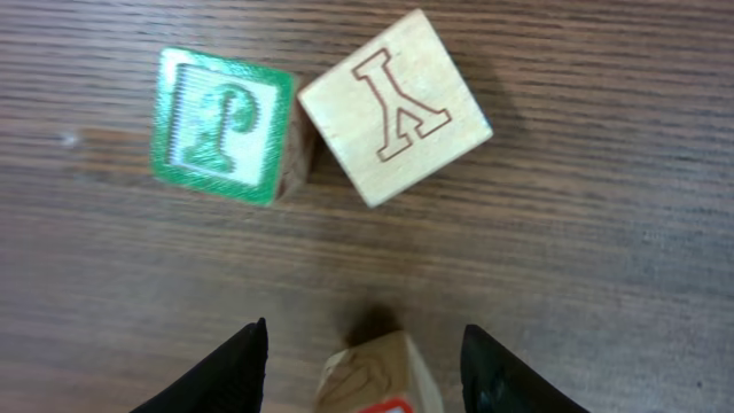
Estimate the red-outlined letter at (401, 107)'s position minus the fingertip point, component-wise along the camera axes x right, y up, z backward, in centimetres.
[0.8, 5.5, 1.9]
